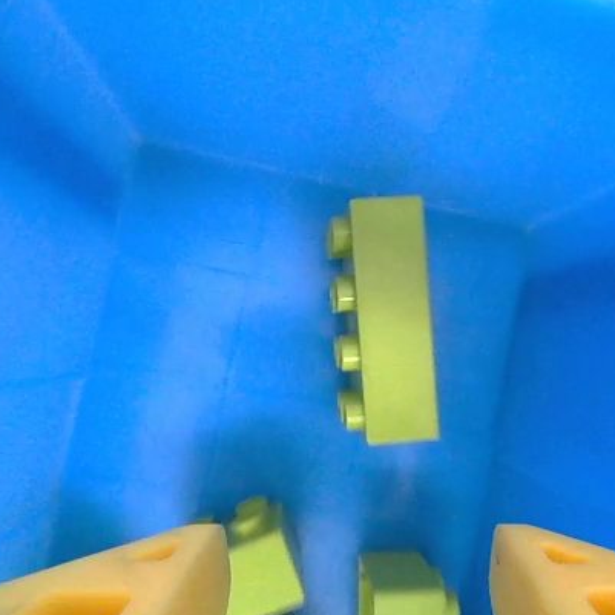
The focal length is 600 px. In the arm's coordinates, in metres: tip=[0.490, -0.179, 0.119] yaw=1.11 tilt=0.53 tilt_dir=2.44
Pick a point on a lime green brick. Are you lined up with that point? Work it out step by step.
Lime green brick: at (382, 286)
Where the gripper would land: (318, 468)
Error right in the image: about 0.014 m
Error up in the image: about 0.050 m
Image right, in the arm's axes = (cos(yaw), sin(yaw)) = (cos(1.11), sin(1.11)) = (0.445, 0.896)
Image up, in the arm's axes = (-sin(yaw), cos(yaw)) = (-0.896, 0.445)
Move = error right * image right + error up * image up = 0.014 * (0.445, 0.896) + 0.050 * (-0.896, 0.445) = (-0.039, 0.035) m
New position = tip + move = (0.490, -0.179) + (-0.039, 0.035) = (0.451, -0.144) m
Length of the move = sqrt((-0.039)^2 + 0.035^2) = 0.052 m
Lined up (within 0.02 m)? 0.052 >= 0.02, so no
